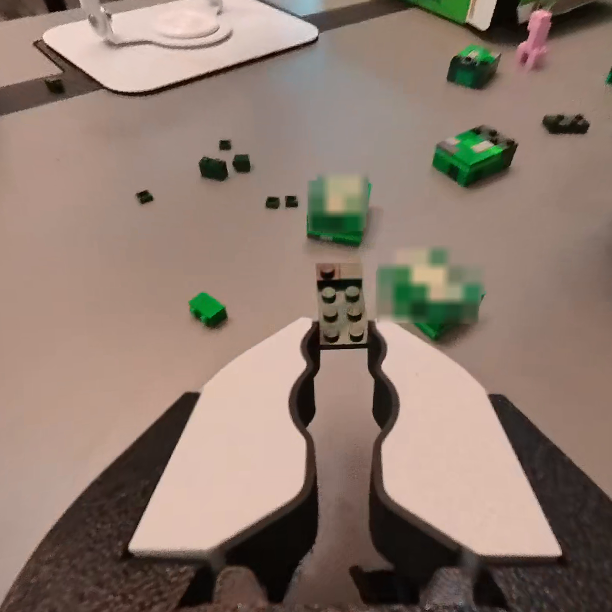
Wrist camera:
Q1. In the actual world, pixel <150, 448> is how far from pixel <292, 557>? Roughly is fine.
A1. 3 centimeters

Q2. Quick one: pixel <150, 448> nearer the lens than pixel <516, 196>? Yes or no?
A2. yes

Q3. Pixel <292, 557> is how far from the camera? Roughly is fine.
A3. 7 centimeters

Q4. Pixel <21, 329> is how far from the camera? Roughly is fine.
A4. 21 centimeters

